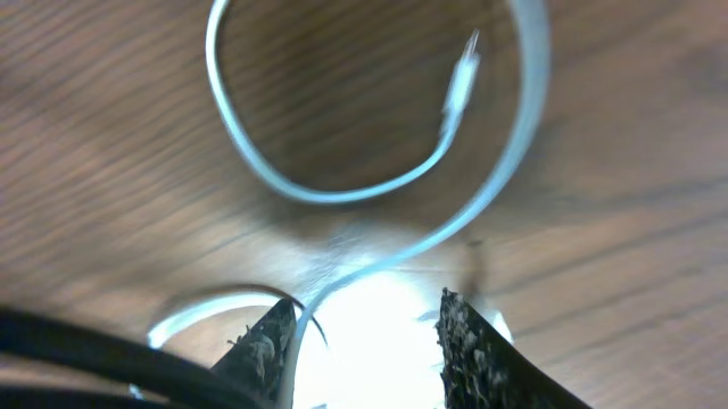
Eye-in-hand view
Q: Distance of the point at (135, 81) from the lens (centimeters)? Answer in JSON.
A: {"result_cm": 13.2}
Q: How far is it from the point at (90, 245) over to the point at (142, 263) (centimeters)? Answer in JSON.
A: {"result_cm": 2.1}
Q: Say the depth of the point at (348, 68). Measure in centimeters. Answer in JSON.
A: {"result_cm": 13.2}
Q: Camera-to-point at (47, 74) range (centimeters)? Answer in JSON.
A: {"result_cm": 13.2}
